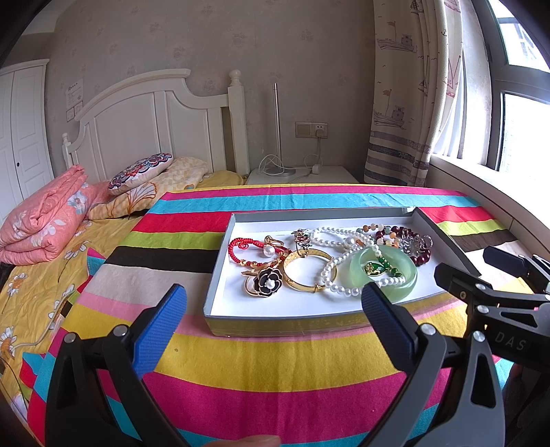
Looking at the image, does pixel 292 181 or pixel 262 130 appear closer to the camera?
pixel 292 181

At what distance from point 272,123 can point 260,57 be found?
38.9 cm

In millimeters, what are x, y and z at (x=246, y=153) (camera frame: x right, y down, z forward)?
(-149, -387, 1075)

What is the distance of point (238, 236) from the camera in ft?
0.919

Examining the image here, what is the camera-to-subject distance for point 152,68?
2.734 feet

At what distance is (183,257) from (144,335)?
21.8cm

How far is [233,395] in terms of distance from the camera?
4.60 inches

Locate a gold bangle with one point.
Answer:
(306, 270)

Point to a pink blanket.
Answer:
(45, 217)

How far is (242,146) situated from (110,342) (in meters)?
1.112

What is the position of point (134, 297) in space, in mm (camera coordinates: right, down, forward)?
(-161, 82, 197)

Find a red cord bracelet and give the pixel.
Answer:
[241, 249]

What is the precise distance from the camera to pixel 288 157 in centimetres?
111.8

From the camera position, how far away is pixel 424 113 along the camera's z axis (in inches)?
20.28

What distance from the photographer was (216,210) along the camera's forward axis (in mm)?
378

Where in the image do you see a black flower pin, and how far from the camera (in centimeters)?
(268, 280), 19.2 centimeters

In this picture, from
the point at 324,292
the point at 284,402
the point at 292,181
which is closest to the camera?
the point at 284,402

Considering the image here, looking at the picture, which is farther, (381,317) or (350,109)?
(350,109)

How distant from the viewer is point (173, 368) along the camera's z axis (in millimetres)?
132

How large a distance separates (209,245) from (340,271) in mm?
175

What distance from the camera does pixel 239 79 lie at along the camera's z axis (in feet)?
2.969
